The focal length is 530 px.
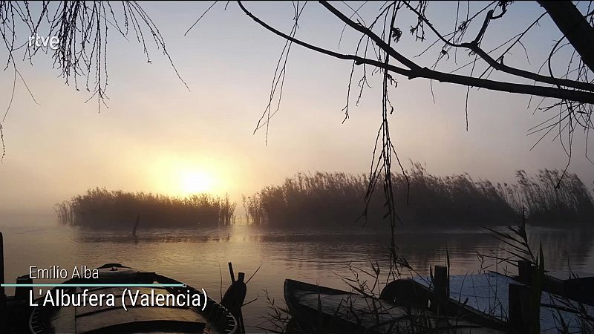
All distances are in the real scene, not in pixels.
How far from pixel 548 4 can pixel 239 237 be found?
17077 mm

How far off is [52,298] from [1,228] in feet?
53.5

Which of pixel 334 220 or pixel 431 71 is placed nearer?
pixel 431 71

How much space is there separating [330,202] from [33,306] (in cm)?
1396

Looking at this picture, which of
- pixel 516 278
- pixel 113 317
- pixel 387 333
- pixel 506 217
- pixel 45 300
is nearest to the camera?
pixel 387 333

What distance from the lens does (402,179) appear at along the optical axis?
1150 centimetres

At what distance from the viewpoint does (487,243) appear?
16375 mm

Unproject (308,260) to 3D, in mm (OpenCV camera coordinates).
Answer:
(269, 2193, 12469)

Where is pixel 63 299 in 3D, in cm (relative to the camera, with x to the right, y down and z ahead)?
(-225, 128, 514)

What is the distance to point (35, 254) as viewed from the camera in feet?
39.4

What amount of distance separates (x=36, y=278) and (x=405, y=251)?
942 centimetres

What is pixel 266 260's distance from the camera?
12.5m

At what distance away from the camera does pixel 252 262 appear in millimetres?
12445

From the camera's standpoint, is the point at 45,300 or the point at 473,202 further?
the point at 473,202

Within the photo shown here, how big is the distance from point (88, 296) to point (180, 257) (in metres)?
7.96

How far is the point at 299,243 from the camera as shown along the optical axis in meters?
16.0

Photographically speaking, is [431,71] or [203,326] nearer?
[431,71]

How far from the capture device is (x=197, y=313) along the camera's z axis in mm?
4727

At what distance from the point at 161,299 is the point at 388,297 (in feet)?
7.11

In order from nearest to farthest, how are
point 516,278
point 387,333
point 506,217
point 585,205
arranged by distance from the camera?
point 387,333
point 516,278
point 585,205
point 506,217

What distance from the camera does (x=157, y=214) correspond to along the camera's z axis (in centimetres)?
2044

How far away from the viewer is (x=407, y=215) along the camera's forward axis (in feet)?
63.4

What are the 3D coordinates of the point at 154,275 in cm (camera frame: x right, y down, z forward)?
(-170, 129, 634)
